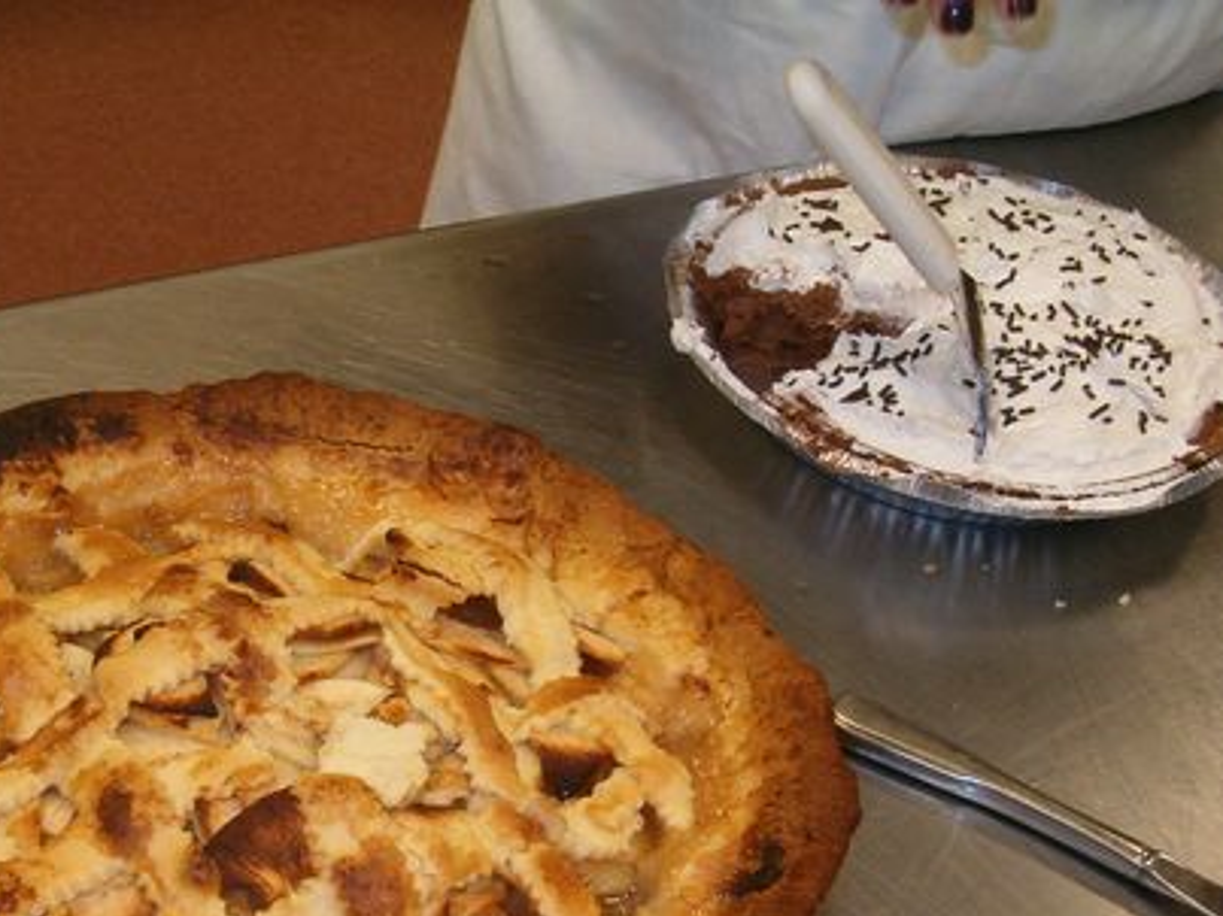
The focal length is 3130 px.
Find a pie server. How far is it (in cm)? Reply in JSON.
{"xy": [896, 213], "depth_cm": 81.8}
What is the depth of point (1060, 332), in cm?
85.8
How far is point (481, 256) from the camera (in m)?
0.907
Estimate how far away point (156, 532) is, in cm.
78.0
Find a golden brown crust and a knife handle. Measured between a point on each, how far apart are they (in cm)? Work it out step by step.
Golden brown crust: pixel (338, 841), depth ≈ 69.1 cm
Knife handle: pixel (987, 787), depth ≈ 76.6 cm
Difference across the image ≈ 16.1 cm
Depth difference = 76.6 − 69.1 = 7.5 cm
Distance = √(difference across the image² + depth difference²) = √(16.1² + 7.5²) = 17.8 cm
